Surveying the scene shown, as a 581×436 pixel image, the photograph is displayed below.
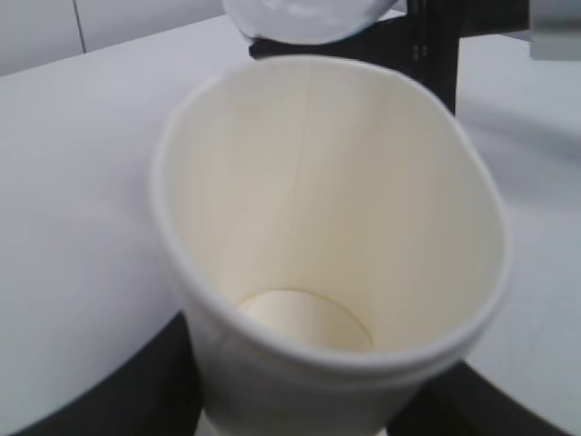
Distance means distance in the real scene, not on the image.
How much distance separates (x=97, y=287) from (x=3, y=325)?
0.035m

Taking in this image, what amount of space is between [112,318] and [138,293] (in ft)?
0.048

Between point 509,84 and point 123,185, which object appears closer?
point 123,185

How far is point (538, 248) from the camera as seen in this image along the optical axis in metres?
0.229

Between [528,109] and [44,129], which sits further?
[528,109]

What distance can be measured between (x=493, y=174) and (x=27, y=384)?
26.7 cm

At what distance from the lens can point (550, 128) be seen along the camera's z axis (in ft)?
1.152

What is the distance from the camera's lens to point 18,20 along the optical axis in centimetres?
36.2

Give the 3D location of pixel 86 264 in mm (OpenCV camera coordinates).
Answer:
(-89, 27, 197)

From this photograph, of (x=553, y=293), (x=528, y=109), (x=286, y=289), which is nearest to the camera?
(x=286, y=289)

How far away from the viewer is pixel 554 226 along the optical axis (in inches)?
9.64

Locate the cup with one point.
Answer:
(327, 236)

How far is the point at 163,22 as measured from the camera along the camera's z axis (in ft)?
1.585

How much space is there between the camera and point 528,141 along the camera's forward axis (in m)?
0.329

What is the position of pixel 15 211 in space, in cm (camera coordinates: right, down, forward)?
(-13.6, 0.4, 22.3)

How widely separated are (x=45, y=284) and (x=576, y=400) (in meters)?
0.208

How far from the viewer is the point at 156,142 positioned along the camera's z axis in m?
0.289

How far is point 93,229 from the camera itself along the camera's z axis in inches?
8.51
